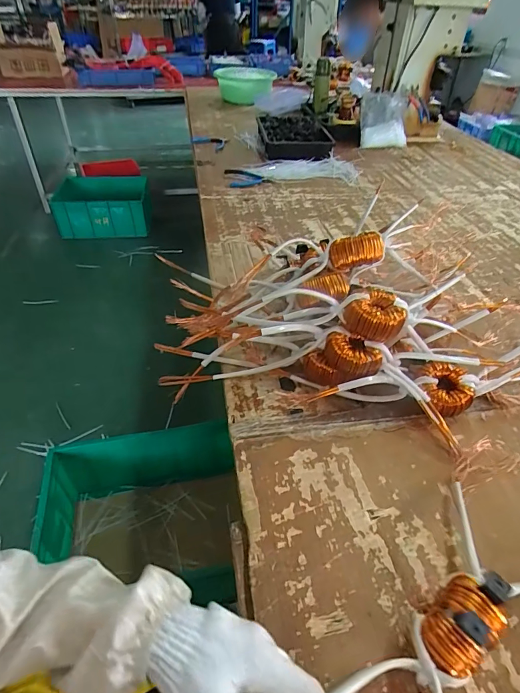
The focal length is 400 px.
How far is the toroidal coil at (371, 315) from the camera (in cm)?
54.1
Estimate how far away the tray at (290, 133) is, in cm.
150.4
